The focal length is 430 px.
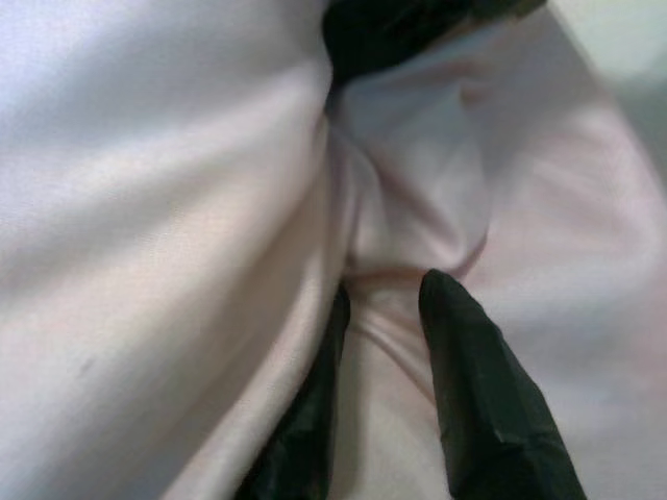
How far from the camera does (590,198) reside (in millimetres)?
112

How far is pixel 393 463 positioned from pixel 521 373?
3.6 centimetres

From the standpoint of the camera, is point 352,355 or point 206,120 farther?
point 352,355

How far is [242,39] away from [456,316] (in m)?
0.061

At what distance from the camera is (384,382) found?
98 millimetres

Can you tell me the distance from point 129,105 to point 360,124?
5.8 cm

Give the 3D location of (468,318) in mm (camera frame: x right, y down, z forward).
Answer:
(25, 13, 79)

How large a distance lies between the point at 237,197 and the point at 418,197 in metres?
0.054

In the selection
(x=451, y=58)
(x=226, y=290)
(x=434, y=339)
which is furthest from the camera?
(x=451, y=58)

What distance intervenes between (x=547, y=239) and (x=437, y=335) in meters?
0.047

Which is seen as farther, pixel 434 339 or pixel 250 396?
pixel 434 339

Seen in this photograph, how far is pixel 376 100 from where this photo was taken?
0.109m

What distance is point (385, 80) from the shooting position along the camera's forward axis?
0.109m

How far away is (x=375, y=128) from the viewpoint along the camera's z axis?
10.6cm

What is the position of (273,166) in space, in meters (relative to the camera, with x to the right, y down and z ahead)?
(-0.010, -0.013, 0.066)

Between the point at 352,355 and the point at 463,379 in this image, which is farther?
the point at 352,355

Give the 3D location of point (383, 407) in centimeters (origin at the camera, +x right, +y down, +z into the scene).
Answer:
(1.1, 3.6, 9.5)

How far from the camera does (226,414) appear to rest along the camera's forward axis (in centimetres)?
6.0

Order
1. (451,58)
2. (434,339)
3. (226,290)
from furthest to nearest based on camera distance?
(451,58), (434,339), (226,290)

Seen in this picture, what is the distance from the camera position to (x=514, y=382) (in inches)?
2.63

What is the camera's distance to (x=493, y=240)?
108 mm

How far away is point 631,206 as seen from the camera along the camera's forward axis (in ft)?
0.352
